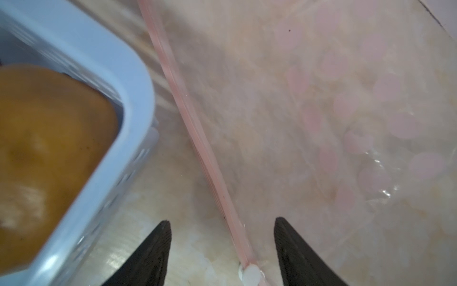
gripper lateral delta to the pink zip strip at (197,138) (cm) = left 2
forward TCP travel left to the pink zip strip at (197,138) (cm) = 5
